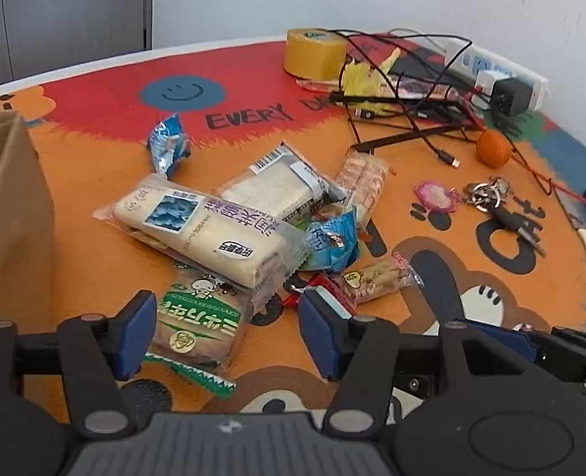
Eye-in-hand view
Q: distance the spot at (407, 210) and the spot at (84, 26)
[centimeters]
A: 186.8
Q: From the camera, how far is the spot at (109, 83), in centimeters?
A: 42.8
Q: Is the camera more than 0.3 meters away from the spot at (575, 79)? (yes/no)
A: Yes.
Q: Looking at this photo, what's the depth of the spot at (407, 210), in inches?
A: 13.8
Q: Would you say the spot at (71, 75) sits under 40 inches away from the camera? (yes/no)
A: Yes.
